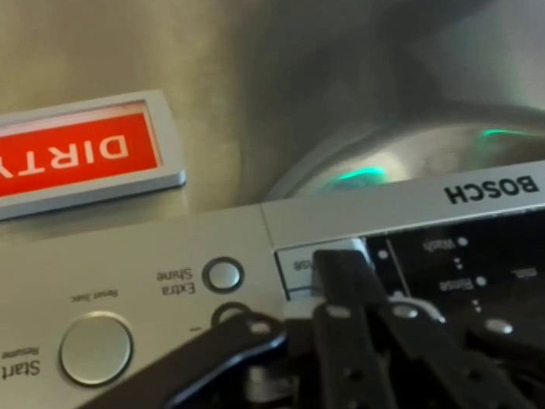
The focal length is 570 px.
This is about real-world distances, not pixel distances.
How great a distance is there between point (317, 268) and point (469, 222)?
0.07 metres

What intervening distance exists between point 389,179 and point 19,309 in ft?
0.47

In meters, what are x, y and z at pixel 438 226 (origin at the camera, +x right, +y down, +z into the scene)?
(0.056, 0.008, 0.198)

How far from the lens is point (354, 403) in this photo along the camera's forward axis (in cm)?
9.0

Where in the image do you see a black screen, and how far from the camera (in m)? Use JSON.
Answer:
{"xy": [537, 263], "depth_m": 0.194}

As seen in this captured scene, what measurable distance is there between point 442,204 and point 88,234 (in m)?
0.12

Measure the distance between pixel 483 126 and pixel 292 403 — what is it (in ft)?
0.58

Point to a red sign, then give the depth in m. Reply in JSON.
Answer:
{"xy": [55, 153], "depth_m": 0.217}

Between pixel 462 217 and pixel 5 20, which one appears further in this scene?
pixel 5 20

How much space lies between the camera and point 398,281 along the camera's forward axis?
0.18m

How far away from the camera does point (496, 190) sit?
0.21m

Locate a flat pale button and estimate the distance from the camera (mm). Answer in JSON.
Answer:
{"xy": [295, 277], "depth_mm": 181}

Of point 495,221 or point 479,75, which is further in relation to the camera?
point 479,75

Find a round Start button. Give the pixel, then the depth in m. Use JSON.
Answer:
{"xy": [97, 349], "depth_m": 0.162}

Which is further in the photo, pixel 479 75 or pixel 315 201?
pixel 479 75

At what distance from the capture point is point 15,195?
7.79 inches

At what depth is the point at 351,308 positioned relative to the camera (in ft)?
0.44

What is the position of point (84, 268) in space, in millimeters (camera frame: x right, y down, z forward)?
(-61, 21, 178)

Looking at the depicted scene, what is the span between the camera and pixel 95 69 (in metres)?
0.27

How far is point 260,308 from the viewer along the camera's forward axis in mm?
173

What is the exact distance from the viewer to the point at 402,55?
0.964 ft

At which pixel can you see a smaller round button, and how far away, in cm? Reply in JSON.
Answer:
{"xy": [223, 275], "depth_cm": 17.9}
